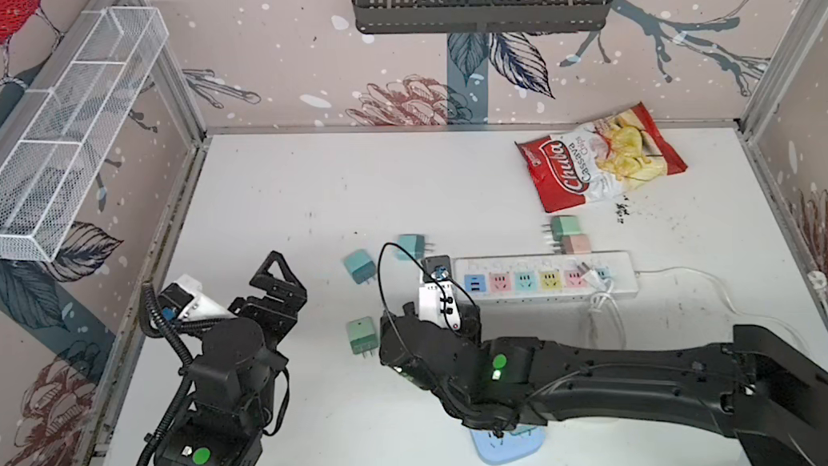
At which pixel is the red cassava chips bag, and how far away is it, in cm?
(605, 157), 110.5 cm
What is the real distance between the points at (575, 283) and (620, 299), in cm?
7.4
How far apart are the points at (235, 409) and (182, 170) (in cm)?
80.4
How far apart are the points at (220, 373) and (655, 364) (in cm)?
39.0
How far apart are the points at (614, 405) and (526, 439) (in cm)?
35.3
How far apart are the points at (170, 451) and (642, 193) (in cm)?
88.6
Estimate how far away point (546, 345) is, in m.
0.569
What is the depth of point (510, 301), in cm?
95.5
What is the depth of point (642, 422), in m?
0.505
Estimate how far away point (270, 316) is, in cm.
67.2
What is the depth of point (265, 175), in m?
1.162
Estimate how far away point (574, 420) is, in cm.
54.3
